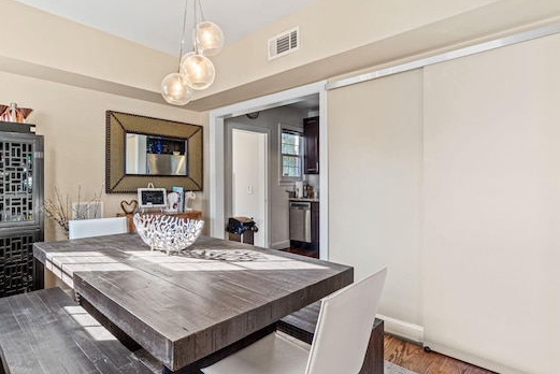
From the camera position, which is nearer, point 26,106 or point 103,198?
point 26,106

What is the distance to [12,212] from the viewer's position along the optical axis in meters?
2.43

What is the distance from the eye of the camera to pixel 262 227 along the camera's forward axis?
5270 millimetres

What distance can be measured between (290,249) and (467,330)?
11.5 feet

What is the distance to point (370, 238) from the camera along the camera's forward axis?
2709 millimetres

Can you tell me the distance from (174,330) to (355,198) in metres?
2.18

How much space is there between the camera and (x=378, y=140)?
8.70 ft

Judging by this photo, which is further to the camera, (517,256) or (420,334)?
(420,334)

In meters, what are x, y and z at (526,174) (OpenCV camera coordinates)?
(1.49, -0.07, 1.98)

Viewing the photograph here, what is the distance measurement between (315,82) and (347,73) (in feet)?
1.16

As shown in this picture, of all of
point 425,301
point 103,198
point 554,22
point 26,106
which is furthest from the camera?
point 103,198

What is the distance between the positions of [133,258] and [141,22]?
2228mm

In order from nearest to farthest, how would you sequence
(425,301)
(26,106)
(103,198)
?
(425,301), (26,106), (103,198)

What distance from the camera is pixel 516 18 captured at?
198 centimetres

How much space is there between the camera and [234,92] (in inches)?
136

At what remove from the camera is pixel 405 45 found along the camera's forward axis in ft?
7.57

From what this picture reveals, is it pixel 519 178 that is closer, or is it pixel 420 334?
pixel 519 178

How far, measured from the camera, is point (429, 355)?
7.49 ft

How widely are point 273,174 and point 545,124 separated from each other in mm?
3868

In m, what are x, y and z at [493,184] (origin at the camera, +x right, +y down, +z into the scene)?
(1.37, -0.02, 2.09)

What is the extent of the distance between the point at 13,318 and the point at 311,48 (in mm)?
2666

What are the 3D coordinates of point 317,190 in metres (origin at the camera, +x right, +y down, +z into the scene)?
(0.68, 0.07, 5.77)

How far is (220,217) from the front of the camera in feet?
14.2
